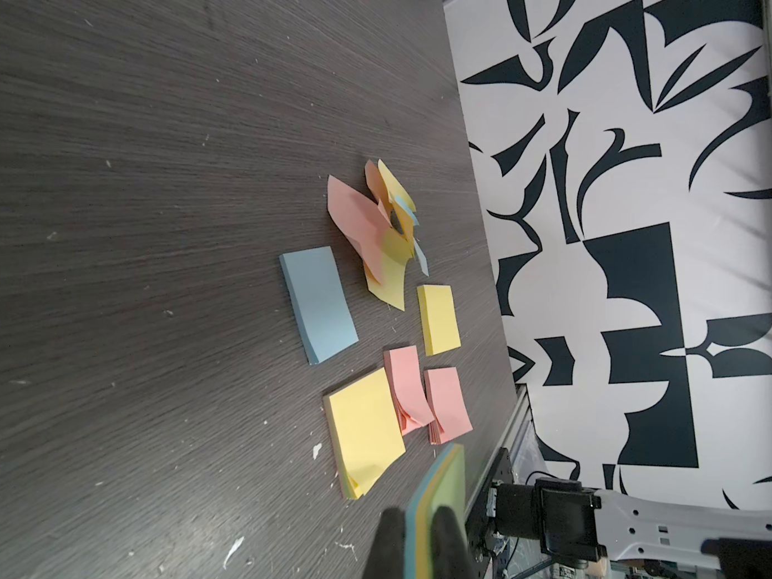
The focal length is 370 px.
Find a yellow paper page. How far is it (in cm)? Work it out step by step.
Position in the image: (362, 417)
Endpoints: (352, 383), (376, 480)
Size in the image = sqrt((376 - 352)**2 + (480 - 383)**2) = 100 px
Real size ~ 7.6 cm
Distance from the camera = focal length * real size / size in the image = 370 * 7.6 / 100 = 28.1 cm
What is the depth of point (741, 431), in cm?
64.7
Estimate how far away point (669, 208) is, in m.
0.627
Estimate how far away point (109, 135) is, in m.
0.176
